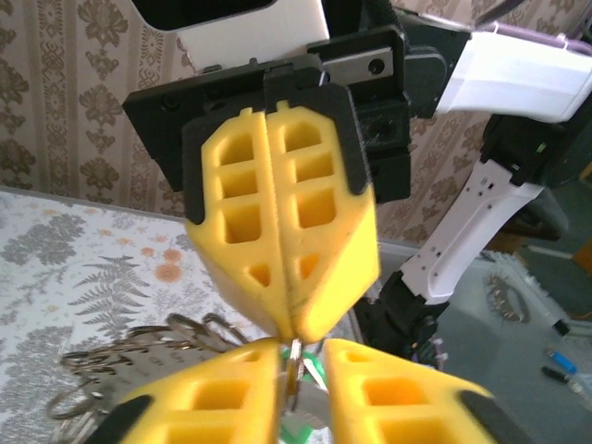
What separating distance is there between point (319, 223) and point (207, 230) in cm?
3.0

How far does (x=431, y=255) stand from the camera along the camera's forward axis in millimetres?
479

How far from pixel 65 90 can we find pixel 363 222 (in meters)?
0.672

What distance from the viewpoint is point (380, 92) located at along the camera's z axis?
0.138 m

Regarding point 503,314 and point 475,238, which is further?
point 503,314

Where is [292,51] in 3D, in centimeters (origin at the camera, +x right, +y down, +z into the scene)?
(-0.2, -6.2, 13.1)

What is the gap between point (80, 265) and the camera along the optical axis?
52.9 cm

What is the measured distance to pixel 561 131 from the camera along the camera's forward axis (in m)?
0.347

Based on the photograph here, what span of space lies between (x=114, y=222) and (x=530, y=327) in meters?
0.858

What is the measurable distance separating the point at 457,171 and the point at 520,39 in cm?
53.7

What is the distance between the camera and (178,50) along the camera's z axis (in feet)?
1.876

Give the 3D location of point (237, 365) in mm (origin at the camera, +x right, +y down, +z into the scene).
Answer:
(-13, 30, 75)

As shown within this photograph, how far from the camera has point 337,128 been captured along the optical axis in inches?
3.97

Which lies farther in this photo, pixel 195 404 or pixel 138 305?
pixel 138 305

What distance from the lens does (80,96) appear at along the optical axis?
0.594 m

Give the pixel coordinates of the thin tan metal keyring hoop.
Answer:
(294, 377)

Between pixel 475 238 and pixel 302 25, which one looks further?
pixel 475 238

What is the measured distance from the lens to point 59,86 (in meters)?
0.580
